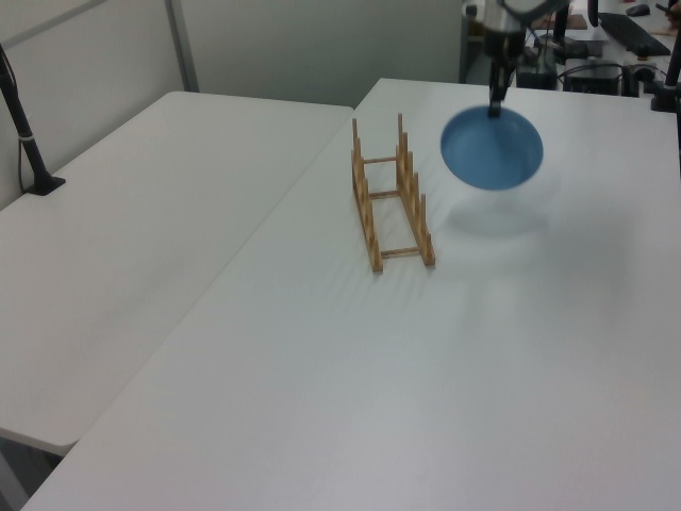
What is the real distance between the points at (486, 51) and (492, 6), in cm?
8.5
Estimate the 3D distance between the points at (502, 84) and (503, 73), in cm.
2.3
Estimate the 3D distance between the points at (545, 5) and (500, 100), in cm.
26.3
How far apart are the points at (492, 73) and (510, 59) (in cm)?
4.9
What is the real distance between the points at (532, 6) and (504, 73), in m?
0.205
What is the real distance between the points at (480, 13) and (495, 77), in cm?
11.9
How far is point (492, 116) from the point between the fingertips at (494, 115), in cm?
1.0
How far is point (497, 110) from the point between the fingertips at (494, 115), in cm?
2.5
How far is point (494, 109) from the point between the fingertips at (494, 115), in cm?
2.7
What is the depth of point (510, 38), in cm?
117.1
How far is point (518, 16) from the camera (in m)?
1.036
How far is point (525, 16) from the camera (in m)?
1.028
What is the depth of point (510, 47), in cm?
118.0
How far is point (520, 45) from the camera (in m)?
1.187
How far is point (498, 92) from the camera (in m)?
1.219
